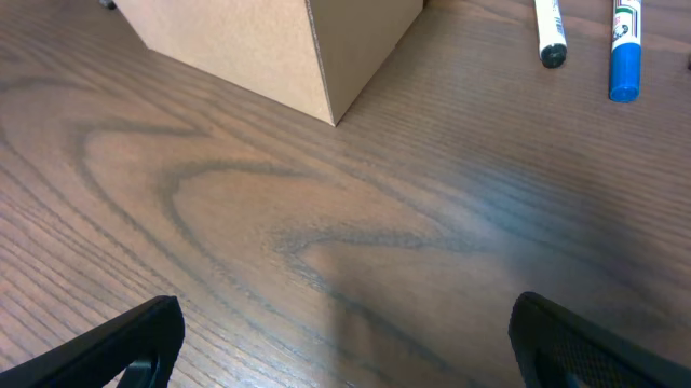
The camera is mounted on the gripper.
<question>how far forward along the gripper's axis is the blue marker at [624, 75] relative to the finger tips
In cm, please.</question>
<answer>15.3</answer>
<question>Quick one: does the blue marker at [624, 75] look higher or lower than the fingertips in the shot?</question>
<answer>higher</answer>
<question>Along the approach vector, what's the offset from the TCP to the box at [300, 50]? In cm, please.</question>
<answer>13.5</answer>
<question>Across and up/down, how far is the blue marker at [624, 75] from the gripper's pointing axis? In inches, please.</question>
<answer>6.8 to the right and 1.9 up</answer>
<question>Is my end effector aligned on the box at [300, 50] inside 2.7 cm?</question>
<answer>no</answer>
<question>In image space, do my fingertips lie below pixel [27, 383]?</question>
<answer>no</answer>
